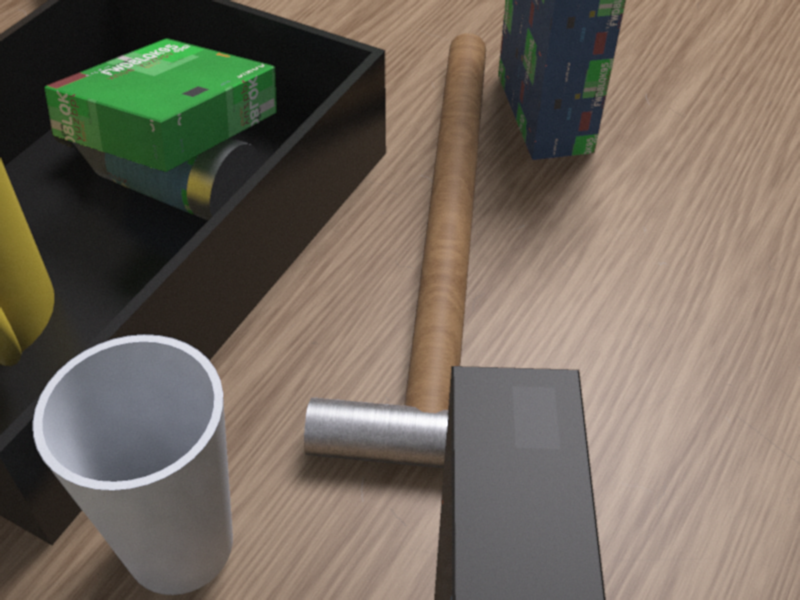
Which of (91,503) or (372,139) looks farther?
(372,139)

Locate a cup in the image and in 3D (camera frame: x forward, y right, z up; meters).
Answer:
(136, 435), at (0.388, -0.108, -0.056)

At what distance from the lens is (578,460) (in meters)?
0.249

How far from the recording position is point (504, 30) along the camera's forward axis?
1.992ft

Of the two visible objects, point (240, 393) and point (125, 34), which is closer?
point (240, 393)

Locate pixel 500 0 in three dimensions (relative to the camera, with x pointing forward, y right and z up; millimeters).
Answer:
(701, 75, 222)

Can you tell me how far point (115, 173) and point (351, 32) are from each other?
22.3cm

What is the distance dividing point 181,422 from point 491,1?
444 mm

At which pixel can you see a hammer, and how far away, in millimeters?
(436, 301), 473 millimeters

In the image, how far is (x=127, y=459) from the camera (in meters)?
0.392

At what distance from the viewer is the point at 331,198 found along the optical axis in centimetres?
53.9

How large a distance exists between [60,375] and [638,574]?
25.1 centimetres

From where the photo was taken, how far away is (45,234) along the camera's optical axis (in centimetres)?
53.4

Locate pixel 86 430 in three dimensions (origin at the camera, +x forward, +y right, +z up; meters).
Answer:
(0.364, -0.121, -0.050)

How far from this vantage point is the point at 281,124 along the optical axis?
0.600 metres

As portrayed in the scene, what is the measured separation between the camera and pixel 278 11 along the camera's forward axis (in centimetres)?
69.0

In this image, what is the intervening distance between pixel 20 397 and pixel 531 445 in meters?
0.304

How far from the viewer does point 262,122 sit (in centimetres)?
60.1
